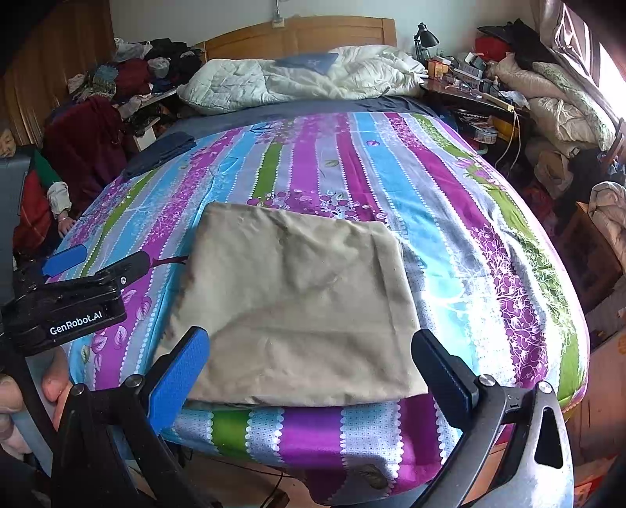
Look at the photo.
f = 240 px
The surface at (x=475, y=302) further away than the surface at (x=360, y=81)? No.
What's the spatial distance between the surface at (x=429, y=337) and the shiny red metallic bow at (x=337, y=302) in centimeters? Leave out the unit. No shiny red metallic bow visible.
At what distance from the camera does the bed at (x=450, y=242) appear in centimeters? Leave out the unit. 36.9
